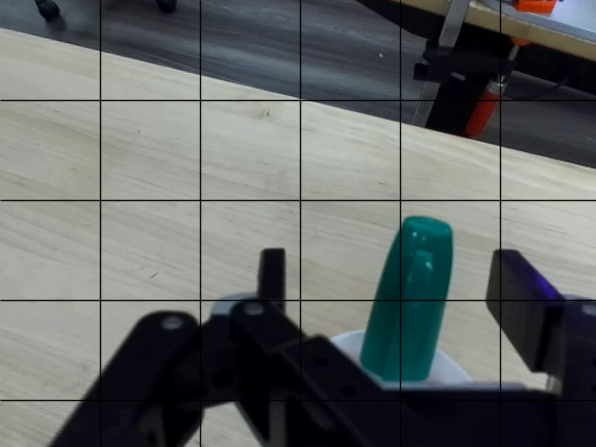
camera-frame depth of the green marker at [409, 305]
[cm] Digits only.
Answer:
14.0
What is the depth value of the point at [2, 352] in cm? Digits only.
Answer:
25.1
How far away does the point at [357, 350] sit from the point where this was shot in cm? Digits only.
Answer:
16.5
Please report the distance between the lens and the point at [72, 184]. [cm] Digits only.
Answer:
30.0
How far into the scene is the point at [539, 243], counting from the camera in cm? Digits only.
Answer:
27.7
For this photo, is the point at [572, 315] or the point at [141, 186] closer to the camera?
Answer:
point at [572, 315]
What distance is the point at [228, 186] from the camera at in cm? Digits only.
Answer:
29.9
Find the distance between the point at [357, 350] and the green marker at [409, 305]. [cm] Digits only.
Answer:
3.3
